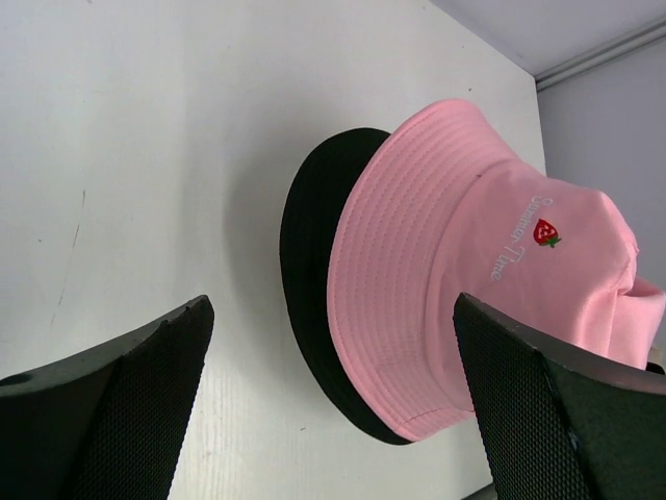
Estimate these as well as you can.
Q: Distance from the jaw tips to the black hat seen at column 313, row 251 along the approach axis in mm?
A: Roughly 101 millimeters.
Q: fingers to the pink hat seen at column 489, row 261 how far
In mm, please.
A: Distance is 114 millimeters.
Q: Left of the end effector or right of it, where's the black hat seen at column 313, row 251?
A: Left, no doubt.
